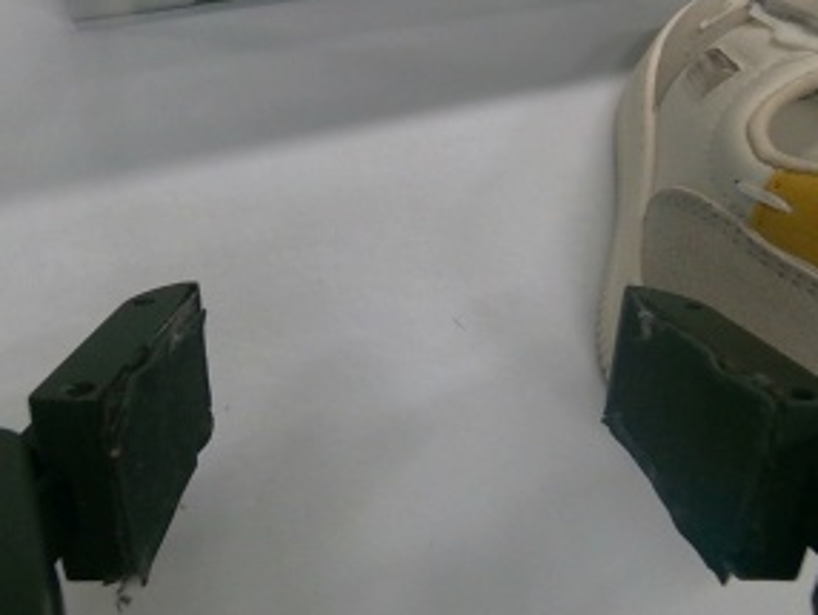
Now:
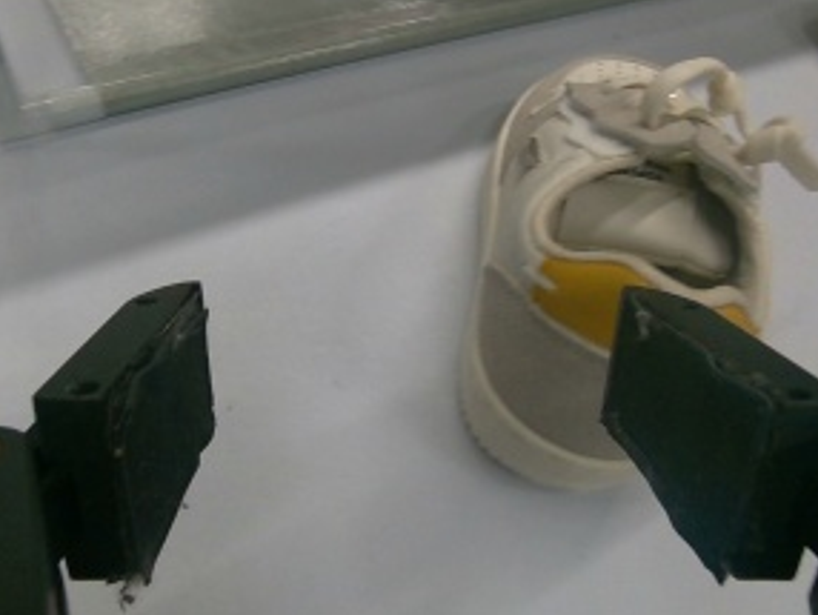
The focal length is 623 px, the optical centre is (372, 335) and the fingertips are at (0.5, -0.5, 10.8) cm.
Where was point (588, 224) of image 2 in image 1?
[800, 147]
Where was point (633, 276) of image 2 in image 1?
out of view
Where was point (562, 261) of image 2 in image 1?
[804, 175]
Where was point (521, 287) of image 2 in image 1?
[730, 211]
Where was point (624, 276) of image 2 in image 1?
out of view
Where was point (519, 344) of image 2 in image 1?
[717, 281]
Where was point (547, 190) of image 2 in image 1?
[762, 97]
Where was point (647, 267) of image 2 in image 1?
out of view
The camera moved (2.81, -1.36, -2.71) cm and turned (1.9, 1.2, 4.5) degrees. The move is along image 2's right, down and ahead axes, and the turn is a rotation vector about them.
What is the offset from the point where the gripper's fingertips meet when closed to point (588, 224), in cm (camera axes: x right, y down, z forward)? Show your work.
In image 1: (800, 147)
Lens distortion: small
Without the rotation = (800, 147) rotated by (-1.9, -1.2, -4.5) degrees = (762, 140)
Shift in x = 762 − 588 = 174 px
Pixels from centre = 762 − 372 = 390 px
Depth = (focal length × move right − pixels from centre × move ahead) / shift = (623 × 2.81 − 390 × (-2.71)) / 174 = (1750.63 − (-1056.9)) / 174 = 2807.53 / 174 = 16.1 cm
Right of the camera = (x − centre x) × depth / focal length = (588 − 372) × 16.1 / 623 = 5.6 cm
Down from the camera = (y − centre y) × depth / focal length = (224 − 335) × 16.1 / 623 = -2.9 cm
Offset = (right, down, depth) − fingertips = (5.6, -2.9, 16.1) − (0.5, -0.5, 10.8) = (5.1, -2.4, 5.3) cm
If I closed now, would that point be between the fingertips? no
